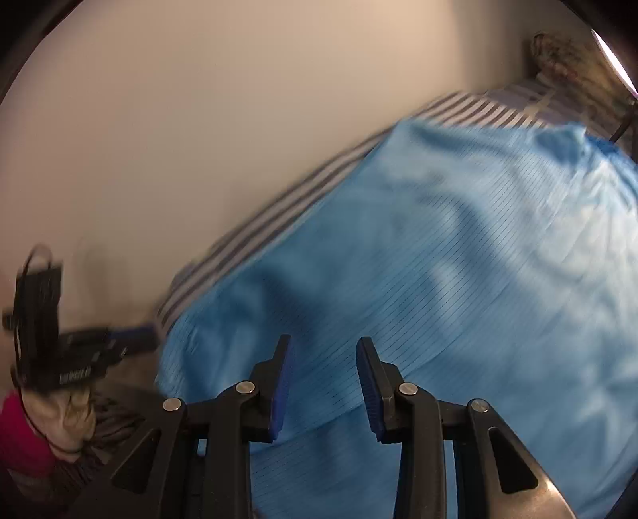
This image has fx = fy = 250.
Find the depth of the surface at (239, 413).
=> approximately 0.064 metres
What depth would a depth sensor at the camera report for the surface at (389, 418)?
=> approximately 0.067 metres
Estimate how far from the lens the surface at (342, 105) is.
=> approximately 0.330 metres
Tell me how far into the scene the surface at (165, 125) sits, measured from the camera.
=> approximately 0.222 metres
